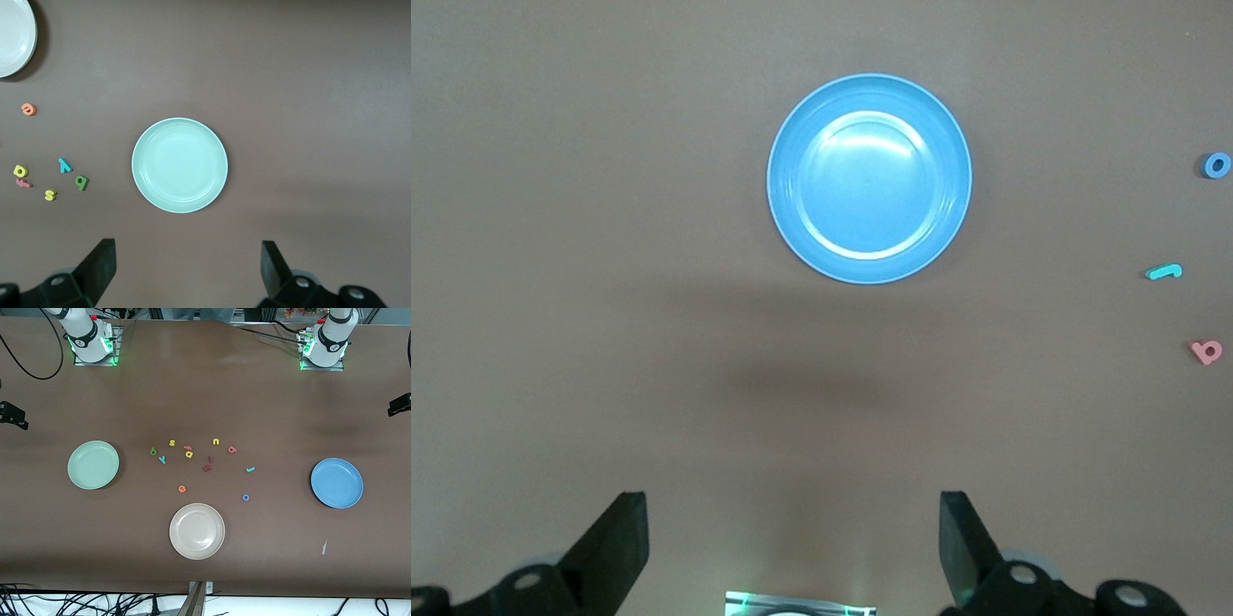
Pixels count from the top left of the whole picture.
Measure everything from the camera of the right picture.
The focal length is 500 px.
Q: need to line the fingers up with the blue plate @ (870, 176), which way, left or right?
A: right
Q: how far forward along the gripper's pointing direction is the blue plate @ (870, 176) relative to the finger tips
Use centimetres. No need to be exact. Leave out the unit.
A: 35
